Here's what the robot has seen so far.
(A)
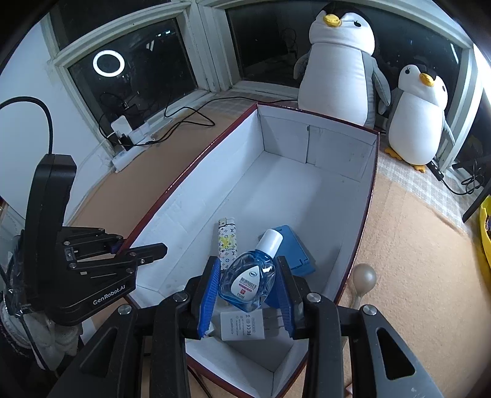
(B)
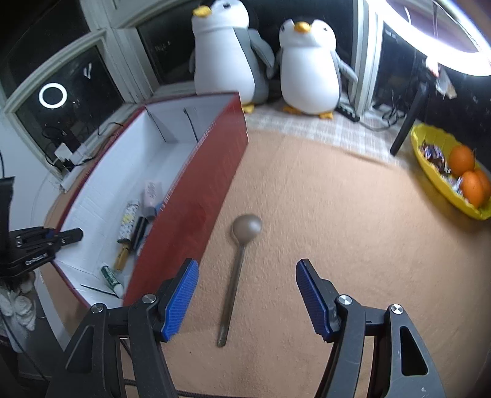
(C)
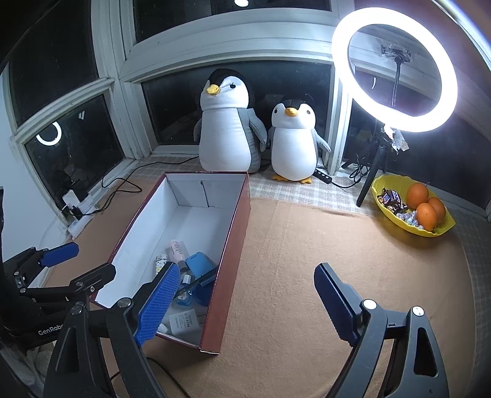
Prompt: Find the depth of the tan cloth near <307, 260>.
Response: 33 centimetres

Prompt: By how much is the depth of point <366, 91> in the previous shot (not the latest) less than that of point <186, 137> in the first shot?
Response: 15 centimetres

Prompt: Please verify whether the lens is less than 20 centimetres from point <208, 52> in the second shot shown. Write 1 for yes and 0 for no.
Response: 0

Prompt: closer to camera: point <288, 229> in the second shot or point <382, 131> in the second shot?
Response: point <288, 229> in the second shot

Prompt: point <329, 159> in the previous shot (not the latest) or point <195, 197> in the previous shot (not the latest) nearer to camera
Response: point <195, 197> in the previous shot (not the latest)

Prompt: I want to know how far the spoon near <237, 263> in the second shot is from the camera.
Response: 21 centimetres

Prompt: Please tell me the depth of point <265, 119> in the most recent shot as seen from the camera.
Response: 52 centimetres

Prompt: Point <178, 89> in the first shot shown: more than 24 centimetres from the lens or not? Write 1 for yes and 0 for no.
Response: 1

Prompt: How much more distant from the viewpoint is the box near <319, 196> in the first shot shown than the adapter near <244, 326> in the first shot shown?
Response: 10 centimetres

